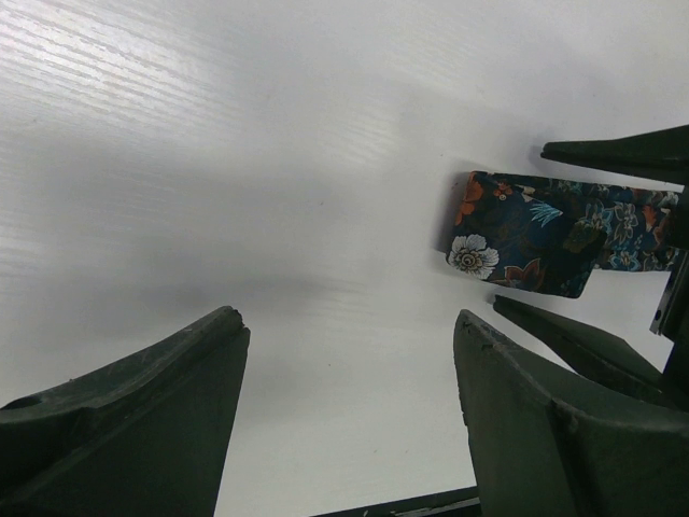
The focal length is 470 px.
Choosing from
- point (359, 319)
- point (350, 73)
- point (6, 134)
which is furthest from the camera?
point (359, 319)

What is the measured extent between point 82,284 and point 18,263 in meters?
0.021

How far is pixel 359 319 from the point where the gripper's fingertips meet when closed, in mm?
90

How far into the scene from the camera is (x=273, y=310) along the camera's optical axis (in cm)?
21.4

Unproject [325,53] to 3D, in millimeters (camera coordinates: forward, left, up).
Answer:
(197, 8, 86)

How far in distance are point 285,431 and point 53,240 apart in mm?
135

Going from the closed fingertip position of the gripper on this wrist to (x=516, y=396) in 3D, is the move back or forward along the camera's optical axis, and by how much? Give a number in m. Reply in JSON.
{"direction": "back", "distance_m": 0.066}

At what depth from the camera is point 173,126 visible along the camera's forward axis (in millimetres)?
176

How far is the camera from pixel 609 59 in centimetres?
28.5

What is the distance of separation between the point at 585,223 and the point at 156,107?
0.664 feet

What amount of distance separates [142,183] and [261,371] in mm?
97

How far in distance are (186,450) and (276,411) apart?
0.424 feet

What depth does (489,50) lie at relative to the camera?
238 mm

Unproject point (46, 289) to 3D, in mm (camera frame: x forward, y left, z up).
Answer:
(168, 105, -11)

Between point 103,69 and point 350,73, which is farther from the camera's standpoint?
point 350,73

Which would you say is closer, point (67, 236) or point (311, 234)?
point (67, 236)

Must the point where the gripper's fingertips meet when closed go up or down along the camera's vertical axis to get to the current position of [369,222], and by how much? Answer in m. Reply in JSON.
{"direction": "up", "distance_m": 0.036}

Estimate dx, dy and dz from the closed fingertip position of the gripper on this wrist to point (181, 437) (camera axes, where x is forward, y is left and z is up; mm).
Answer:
(-50, 36, -20)

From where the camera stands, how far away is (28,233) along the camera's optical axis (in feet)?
0.531

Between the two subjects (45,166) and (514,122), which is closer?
(45,166)

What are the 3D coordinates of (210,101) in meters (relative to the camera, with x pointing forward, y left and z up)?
(0.180, 0.051, 0.060)

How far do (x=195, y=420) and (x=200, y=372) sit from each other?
0.43 inches

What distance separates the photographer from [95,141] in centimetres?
16.5

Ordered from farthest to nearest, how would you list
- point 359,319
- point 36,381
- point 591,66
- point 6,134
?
point 591,66 → point 359,319 → point 36,381 → point 6,134

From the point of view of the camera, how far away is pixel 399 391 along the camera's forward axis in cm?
26.4

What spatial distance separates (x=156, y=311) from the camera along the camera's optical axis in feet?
0.618

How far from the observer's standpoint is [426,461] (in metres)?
0.290
